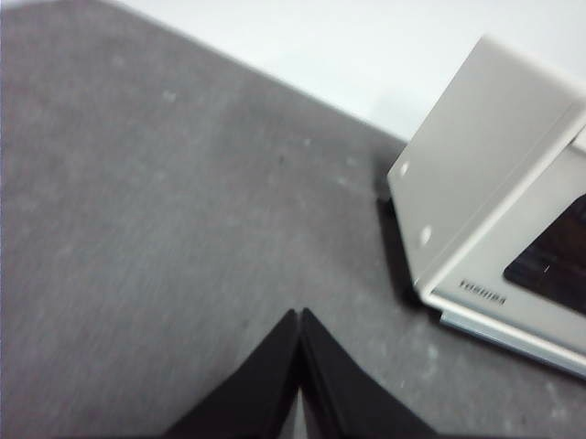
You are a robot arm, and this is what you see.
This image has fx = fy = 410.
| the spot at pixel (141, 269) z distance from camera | 26.6 cm |
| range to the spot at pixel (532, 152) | 26.4 cm |
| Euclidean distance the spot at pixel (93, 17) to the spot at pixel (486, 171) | 54.7 cm |
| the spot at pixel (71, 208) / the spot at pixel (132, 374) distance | 13.0 cm |
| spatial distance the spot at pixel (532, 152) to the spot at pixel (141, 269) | 25.9 cm |
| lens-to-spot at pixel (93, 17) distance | 56.7 cm |
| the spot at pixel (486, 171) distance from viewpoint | 30.2 cm |
